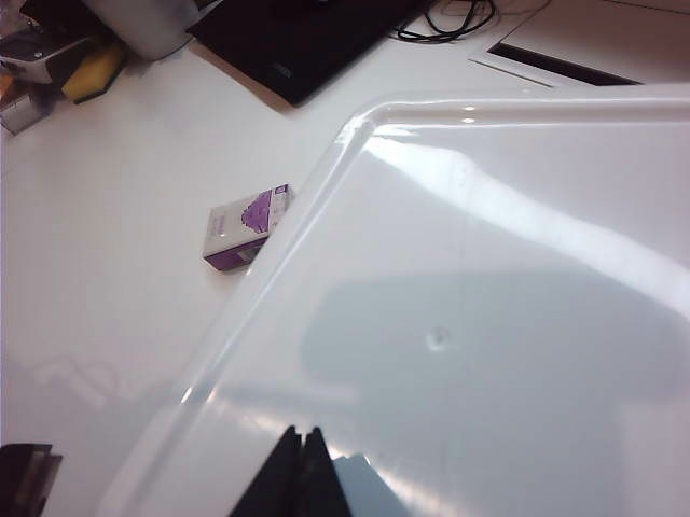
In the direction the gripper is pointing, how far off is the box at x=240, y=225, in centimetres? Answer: Approx. 28.0 centimetres.
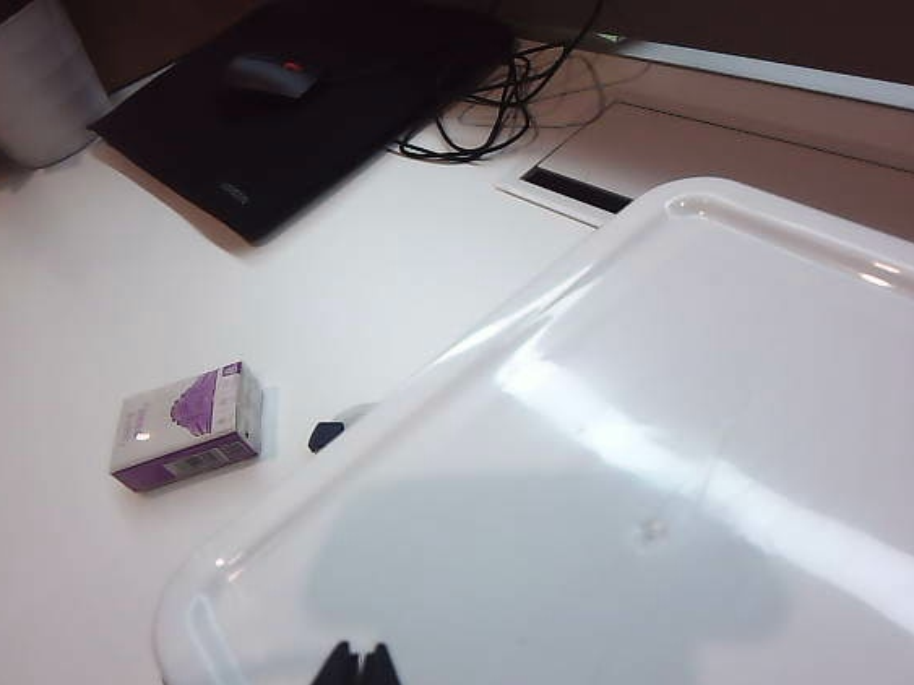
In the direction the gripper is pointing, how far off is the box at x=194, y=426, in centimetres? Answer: Approx. 25.5 centimetres.
